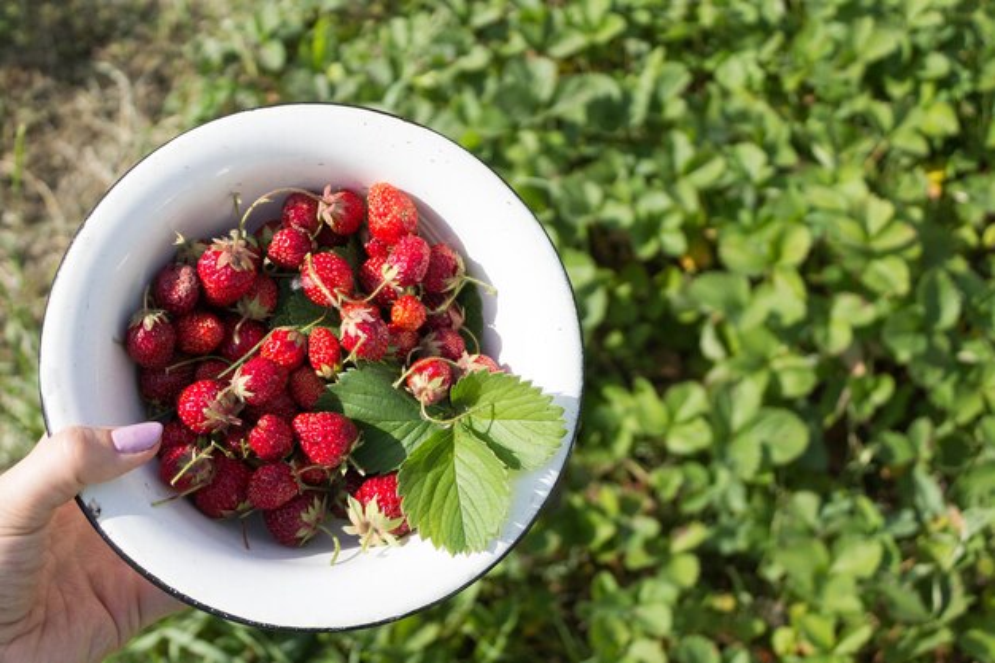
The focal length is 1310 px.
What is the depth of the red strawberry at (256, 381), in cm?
47.5
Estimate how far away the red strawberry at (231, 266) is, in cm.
47.8
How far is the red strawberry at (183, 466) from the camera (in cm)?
47.1
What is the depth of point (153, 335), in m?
0.474
